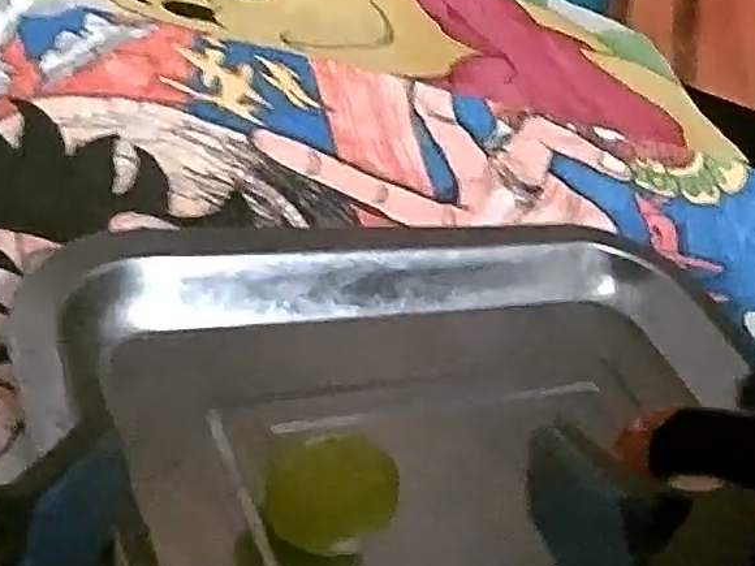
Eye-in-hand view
Operator: If you ran np.fliplr on the photo, which side would the metal tray at (189,346) appear on, left or right?
Robot: right
Operator: If the hand sits mid-frame, which side of it, right or left, has more room to spare because of the metal tray at (189,346)?
Robot: right
